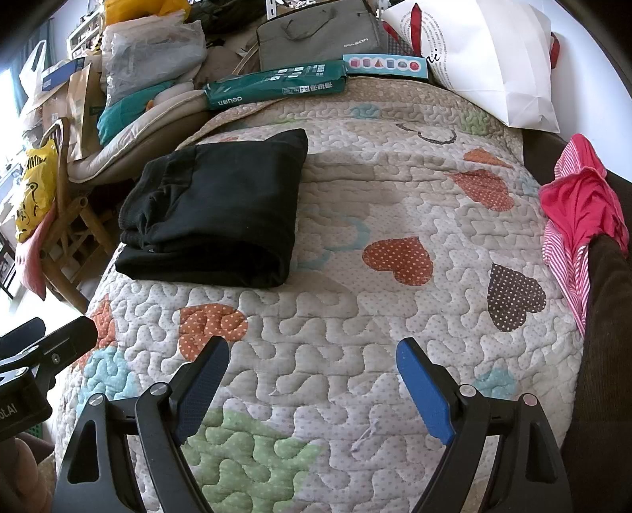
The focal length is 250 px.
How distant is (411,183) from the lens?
0.278 metres

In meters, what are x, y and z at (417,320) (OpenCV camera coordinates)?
(0.078, 0.048, 0.172)

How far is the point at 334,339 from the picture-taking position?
16.7 cm

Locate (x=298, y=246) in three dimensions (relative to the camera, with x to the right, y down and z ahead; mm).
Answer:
(-16, -9, 227)

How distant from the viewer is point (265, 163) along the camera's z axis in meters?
0.211

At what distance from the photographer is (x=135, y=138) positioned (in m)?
0.412

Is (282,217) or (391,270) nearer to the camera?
(282,217)

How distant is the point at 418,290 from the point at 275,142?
0.204m

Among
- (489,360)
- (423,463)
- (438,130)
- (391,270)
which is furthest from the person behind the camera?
(438,130)

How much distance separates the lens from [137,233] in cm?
19.3

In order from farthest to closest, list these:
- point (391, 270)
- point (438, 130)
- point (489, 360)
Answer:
1. point (438, 130)
2. point (391, 270)
3. point (489, 360)

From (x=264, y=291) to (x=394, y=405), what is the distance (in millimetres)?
133

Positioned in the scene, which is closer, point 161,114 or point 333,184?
point 333,184

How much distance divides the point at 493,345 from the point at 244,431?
19.3 centimetres

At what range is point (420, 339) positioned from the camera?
6.32 inches

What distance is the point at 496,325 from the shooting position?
0.514ft

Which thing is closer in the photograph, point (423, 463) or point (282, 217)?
point (423, 463)

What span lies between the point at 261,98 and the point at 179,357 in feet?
1.704

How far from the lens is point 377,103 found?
0.442 meters

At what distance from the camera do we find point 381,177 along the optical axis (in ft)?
0.940

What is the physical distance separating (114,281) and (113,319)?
2.38 inches

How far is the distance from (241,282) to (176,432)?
150 mm

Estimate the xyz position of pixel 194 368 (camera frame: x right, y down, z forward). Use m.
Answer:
(-0.047, 0.042, 0.078)
